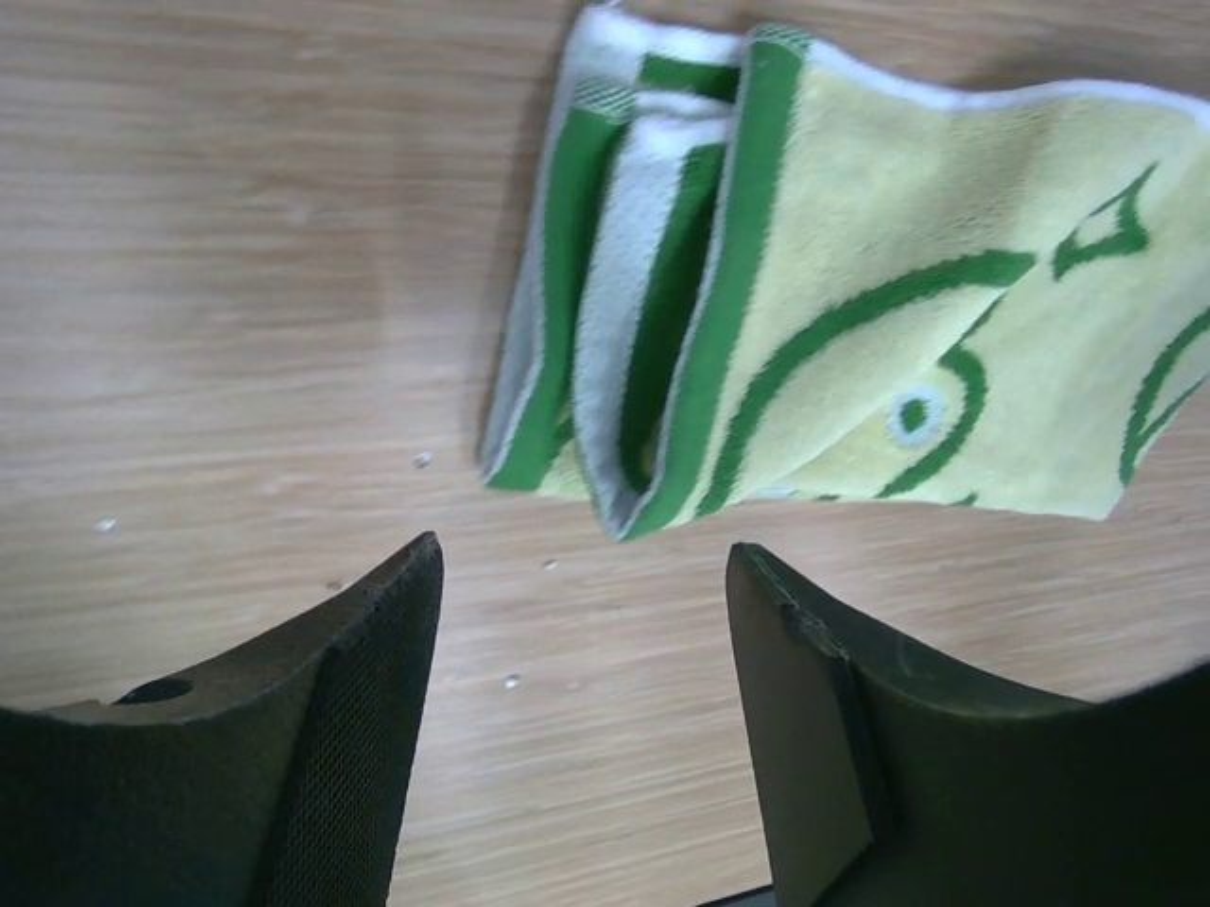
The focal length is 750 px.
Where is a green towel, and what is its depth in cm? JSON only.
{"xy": [817, 274], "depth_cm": 18.9}
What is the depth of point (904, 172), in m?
0.19
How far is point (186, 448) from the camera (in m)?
0.18
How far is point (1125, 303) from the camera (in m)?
0.24
